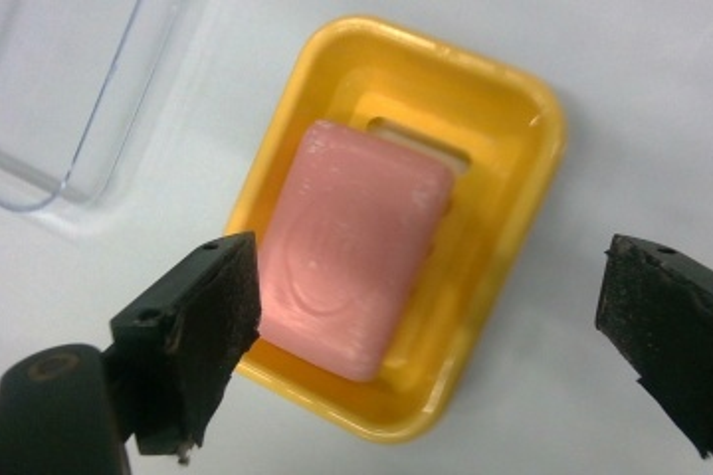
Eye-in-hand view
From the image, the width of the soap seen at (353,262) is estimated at 2 inches.
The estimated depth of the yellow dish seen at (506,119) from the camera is 6 inches.
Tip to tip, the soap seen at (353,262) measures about 3 inches.
